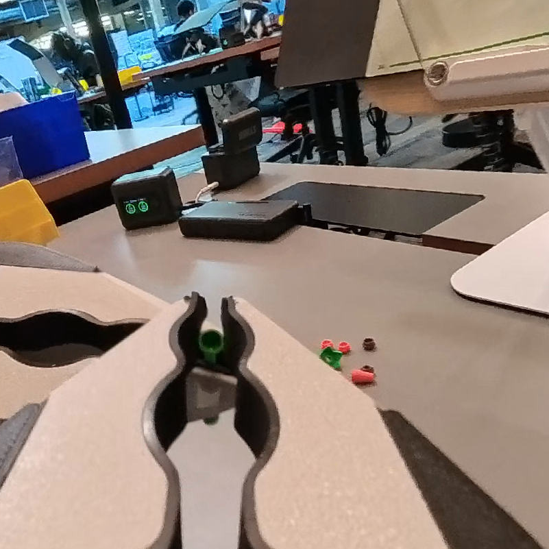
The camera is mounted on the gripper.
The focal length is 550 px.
In this image, the depth of the point at (240, 147) is roughly 760 mm.
The point at (434, 210) sits 541 mm from the camera.
Relative to the camera, the point at (287, 192) sits at a depth of 705 mm.
